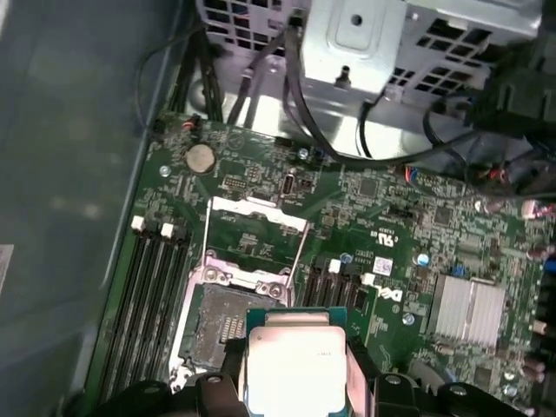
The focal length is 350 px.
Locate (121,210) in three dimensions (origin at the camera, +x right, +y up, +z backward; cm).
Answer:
(-10.7, 0.1, -23.6)

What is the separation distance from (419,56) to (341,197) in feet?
0.35

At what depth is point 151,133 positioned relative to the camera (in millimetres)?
233

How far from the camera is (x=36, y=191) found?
148mm

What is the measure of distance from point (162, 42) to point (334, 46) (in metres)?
0.13

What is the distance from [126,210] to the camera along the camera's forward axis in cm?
24.2

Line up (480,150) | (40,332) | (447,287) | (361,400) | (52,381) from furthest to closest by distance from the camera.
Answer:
(480,150) > (447,287) > (52,381) > (40,332) > (361,400)

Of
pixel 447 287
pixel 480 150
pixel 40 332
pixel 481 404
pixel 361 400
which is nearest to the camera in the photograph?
pixel 481 404

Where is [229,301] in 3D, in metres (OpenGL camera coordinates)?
(-0.032, -0.063, -0.241)

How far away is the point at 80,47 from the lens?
5.92 inches

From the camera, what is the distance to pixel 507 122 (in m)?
0.19

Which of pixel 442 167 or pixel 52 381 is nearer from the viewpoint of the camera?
pixel 52 381

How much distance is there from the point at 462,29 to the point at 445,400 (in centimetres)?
18.7

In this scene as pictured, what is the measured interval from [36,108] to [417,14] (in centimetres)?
19.0

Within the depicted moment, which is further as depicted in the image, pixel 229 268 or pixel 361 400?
pixel 229 268

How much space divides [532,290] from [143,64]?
31.1 centimetres

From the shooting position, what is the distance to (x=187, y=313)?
241 mm

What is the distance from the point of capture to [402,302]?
247 mm

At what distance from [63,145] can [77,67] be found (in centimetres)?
3.5

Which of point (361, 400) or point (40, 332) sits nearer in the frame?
point (361, 400)

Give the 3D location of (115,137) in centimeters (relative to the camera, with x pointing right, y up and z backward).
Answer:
(-9.6, 4.5, -20.6)

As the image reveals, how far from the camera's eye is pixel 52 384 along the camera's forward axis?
8.02 inches

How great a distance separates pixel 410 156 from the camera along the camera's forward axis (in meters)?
0.24
